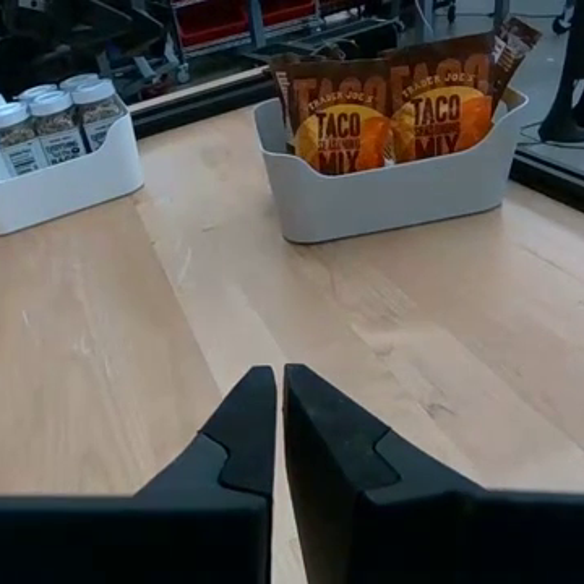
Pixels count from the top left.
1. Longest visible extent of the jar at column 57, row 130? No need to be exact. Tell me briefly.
I'd guess 7 cm.
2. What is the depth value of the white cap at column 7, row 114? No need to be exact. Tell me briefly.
53 cm, roughly.
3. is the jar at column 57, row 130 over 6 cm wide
no
